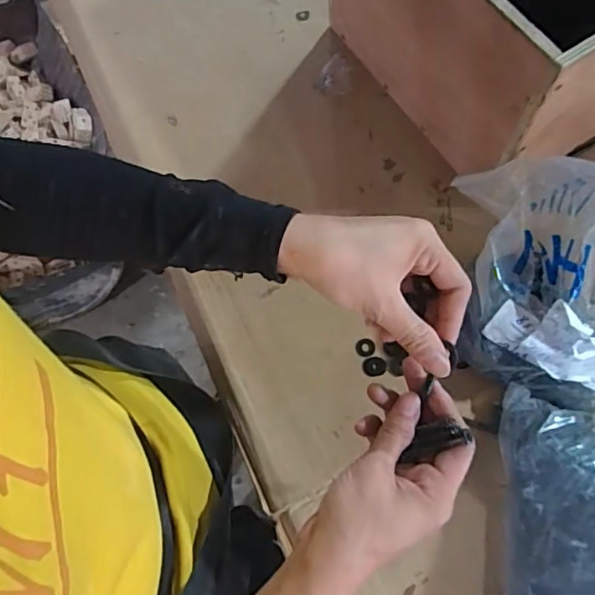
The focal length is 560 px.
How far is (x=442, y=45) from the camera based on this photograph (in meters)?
0.501

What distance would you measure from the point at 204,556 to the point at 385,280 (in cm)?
22.0

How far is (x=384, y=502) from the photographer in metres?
0.351

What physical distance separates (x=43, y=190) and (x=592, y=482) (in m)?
0.471

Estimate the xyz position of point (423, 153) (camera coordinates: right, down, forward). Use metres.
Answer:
(0.147, -0.169, 0.629)

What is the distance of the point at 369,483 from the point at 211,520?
0.121 meters

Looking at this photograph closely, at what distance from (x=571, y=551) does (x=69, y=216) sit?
1.458 feet

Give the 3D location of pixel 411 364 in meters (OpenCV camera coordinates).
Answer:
(0.080, 0.045, 0.400)

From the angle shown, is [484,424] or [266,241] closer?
[266,241]

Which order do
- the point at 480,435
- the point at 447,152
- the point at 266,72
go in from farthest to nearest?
the point at 266,72 > the point at 447,152 > the point at 480,435

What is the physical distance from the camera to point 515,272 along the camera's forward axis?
0.520 metres

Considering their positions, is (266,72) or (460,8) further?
(266,72)

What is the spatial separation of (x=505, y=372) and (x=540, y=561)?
150 millimetres

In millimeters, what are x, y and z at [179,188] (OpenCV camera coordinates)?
(-74, -70, 348)

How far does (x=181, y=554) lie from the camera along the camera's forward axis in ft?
1.238

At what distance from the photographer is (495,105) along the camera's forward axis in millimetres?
484

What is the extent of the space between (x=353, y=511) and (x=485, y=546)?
0.247 meters

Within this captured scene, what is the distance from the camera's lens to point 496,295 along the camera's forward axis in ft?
1.657

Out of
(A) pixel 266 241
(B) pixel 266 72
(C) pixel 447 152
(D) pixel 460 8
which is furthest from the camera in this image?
(B) pixel 266 72

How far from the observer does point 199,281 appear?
0.607 meters

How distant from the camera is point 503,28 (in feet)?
1.352

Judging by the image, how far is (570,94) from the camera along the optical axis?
44.1cm

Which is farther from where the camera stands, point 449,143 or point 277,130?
point 277,130
